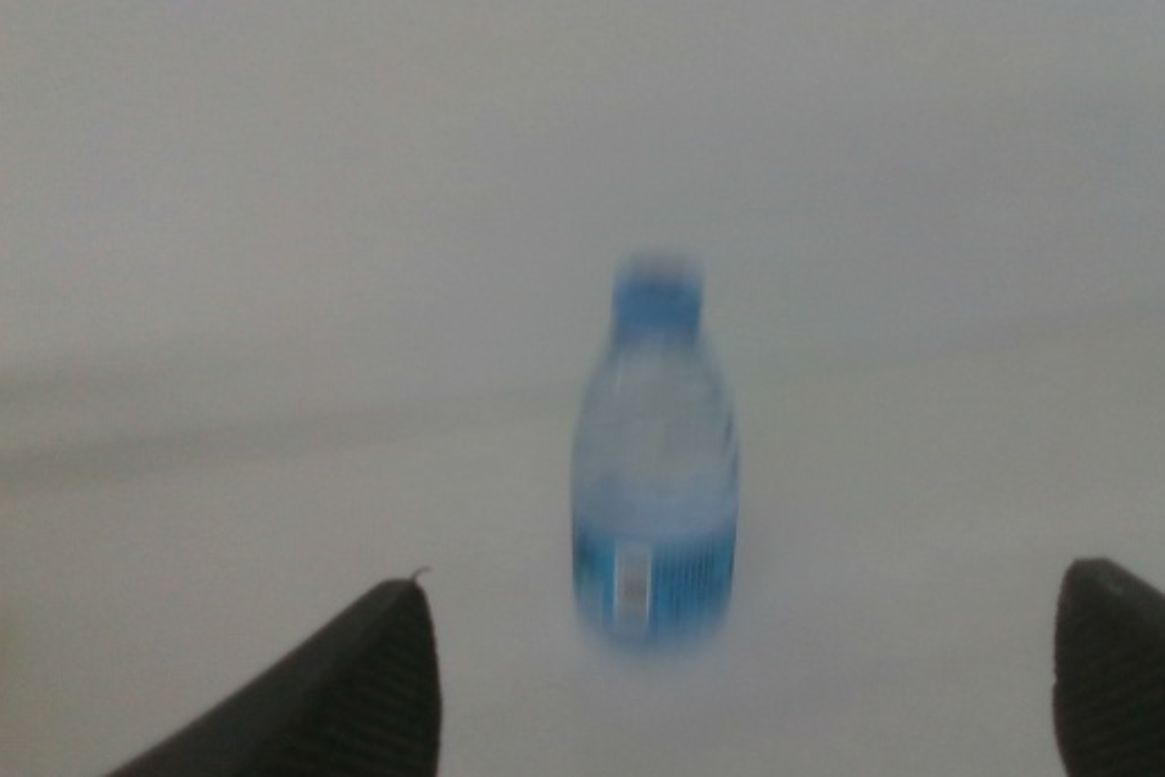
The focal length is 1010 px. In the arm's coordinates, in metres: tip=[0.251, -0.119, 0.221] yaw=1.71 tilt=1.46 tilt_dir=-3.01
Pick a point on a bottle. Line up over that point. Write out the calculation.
Bottle: at (679, 584)
Going straight down, the gripper lands: below the picture
Error right in the picture ≈ -0.005 m
Error up in the picture ≈ 0.219 m
Picture right, in the arm's axes = (cos(yaw), sin(yaw)) = (cos(1.71), sin(1.71)) = (-0.139, 0.990)
Picture up, in the arm's axes = (-sin(yaw), cos(yaw)) = (-0.990, -0.139)
Move = error right · picture right + error up · picture up = -0.005 · (-0.139, 0.990) + 0.219 · (-0.990, -0.139) = (-0.216, -0.035) m
Target = tip + move = (0.251, -0.119) + (-0.216, -0.035) = (0.035, -0.154) m
Length of the move = √((-0.216)² + (-0.035)²) = 0.219 m
Lined up before the move (within 0.02 m)? 0.219 ≥ 0.02, so no
